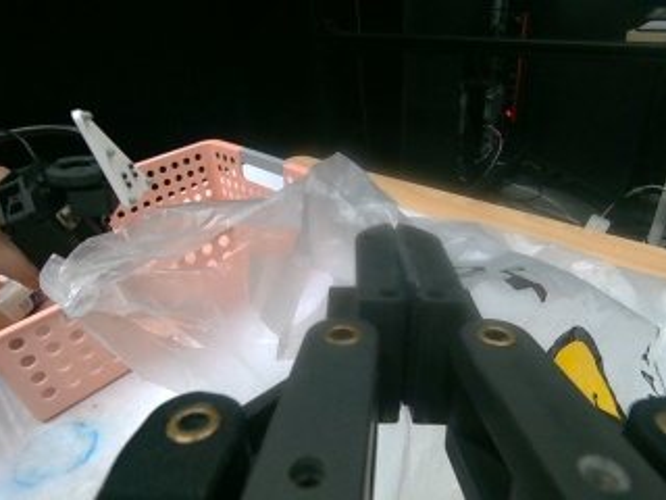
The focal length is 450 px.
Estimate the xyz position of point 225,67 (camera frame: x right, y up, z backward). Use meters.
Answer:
(-0.308, 0.527, -1.323)

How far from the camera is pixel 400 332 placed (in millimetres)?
82

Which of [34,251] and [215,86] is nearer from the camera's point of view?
[34,251]

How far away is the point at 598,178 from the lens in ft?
5.582

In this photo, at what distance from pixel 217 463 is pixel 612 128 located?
1914mm

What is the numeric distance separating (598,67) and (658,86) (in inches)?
9.63

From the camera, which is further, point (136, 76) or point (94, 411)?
point (136, 76)

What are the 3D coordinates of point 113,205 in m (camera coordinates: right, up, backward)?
(-0.161, 0.033, -0.341)

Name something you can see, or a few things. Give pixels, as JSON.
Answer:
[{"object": "bag", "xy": [227, 259]}]

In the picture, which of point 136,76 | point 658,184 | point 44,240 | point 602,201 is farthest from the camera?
point 602,201

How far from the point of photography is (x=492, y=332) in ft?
0.243

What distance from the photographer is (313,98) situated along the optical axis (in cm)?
155.4

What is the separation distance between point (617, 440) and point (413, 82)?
1.534 metres

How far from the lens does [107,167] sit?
31.9 cm

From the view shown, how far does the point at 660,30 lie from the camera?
38.20 inches

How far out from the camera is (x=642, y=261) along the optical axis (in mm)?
423

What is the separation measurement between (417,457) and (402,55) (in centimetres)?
133.5

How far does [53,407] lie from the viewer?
0.319m
